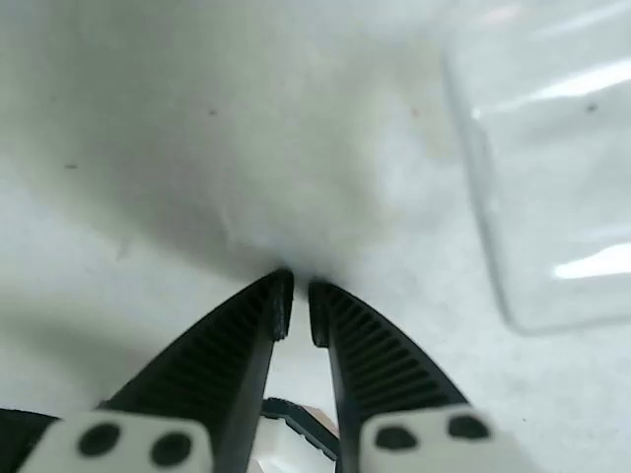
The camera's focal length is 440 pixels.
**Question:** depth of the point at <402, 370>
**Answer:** 9.4 cm from the camera.

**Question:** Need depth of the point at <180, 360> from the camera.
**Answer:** Depth: 9.6 cm.

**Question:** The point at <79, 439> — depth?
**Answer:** Approximately 7.2 cm.

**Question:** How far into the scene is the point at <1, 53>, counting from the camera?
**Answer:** That's 10.0 cm.

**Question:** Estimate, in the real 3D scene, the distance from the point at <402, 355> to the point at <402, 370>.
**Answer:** The distance is about 0.5 cm.

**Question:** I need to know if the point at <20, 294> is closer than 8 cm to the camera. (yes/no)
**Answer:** No.

